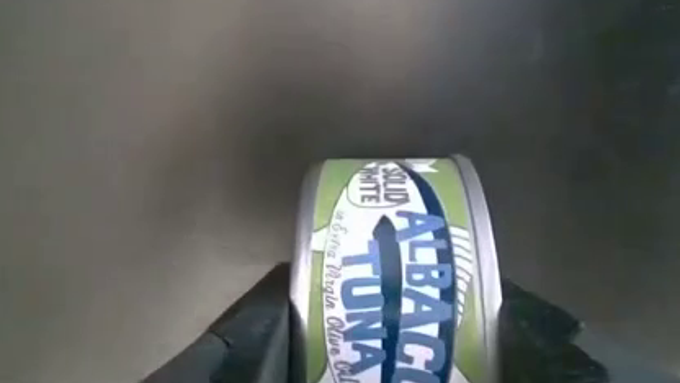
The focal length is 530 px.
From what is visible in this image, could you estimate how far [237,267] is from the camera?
163mm

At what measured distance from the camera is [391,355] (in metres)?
0.082

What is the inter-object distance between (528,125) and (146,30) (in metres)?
0.115

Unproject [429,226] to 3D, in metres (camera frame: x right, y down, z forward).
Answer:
(0.015, 0.006, 0.090)

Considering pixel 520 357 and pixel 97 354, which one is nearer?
pixel 520 357

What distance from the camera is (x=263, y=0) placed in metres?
0.149

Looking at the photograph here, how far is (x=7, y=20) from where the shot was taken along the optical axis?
14.6 cm

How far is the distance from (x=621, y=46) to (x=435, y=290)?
0.116m

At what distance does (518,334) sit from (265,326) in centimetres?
3.6

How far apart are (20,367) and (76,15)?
0.359ft

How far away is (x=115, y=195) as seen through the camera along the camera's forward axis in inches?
6.17

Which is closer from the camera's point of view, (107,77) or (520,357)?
(520,357)

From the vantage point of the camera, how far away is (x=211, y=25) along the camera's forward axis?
149mm

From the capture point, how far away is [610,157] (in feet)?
0.537

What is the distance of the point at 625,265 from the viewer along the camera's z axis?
171 mm

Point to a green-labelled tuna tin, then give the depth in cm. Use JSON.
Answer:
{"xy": [398, 306], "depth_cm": 8.4}

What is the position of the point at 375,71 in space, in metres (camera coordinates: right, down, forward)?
(0.010, -0.035, 0.155)
